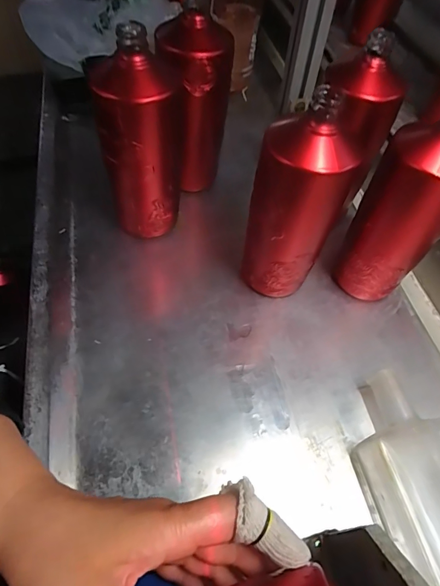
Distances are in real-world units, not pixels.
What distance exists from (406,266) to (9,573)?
15.87 inches

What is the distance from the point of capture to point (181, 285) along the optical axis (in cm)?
44.6

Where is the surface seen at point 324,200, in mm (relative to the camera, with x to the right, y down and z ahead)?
(88, -78, 325)

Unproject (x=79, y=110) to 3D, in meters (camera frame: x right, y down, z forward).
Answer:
(-0.218, -0.283, 0.599)

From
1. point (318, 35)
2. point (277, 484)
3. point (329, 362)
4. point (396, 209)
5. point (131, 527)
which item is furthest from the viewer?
point (318, 35)

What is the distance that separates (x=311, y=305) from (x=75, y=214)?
1.011ft

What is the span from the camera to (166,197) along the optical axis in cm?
43.5

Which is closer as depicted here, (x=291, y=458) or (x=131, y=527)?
(x=131, y=527)

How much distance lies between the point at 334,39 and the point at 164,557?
0.86m

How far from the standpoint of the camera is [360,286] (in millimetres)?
438

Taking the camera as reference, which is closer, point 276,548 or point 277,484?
point 276,548

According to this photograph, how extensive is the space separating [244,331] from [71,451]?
201 millimetres

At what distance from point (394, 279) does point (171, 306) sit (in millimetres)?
245

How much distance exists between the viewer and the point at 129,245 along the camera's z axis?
1.535 feet

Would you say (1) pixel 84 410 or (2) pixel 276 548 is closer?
(2) pixel 276 548

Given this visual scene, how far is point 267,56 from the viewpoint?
33.39 inches

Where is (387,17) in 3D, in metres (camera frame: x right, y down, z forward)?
(0.341, -0.561, 0.786)

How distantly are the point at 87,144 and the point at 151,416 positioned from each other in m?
0.43

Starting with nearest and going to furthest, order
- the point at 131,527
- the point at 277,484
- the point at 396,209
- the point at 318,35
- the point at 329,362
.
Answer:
the point at 131,527 → the point at 277,484 → the point at 396,209 → the point at 329,362 → the point at 318,35

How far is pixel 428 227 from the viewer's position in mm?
367

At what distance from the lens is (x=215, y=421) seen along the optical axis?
35.6 centimetres

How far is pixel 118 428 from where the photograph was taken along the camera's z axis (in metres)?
0.34

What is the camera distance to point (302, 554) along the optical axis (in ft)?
0.69
